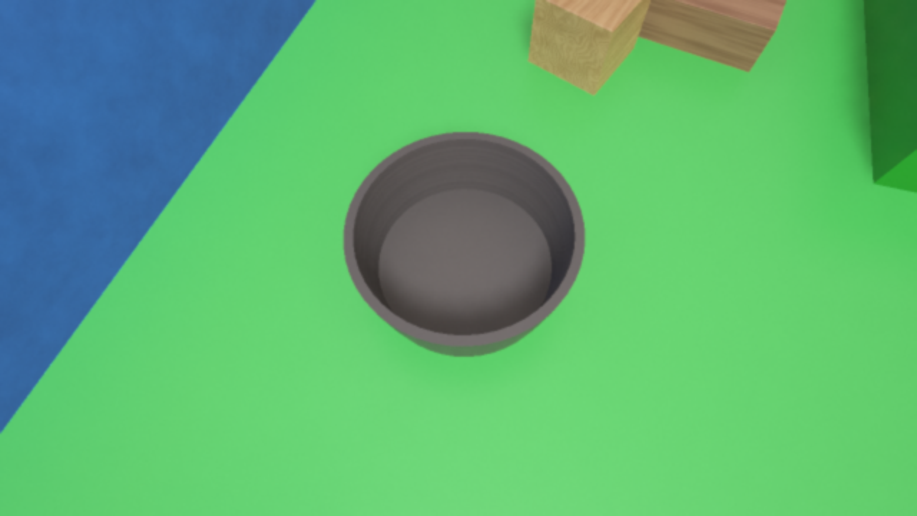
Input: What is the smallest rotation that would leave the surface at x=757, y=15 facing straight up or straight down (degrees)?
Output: 1 deg
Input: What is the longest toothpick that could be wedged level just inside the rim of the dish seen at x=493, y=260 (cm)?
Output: 10.9 centimeters
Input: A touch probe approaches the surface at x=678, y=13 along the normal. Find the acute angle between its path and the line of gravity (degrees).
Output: 90 deg
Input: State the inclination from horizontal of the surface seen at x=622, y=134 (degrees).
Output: 0 deg
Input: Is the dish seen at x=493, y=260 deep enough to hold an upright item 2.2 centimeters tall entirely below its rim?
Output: Yes
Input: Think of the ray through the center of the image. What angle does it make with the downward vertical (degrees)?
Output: 25 deg
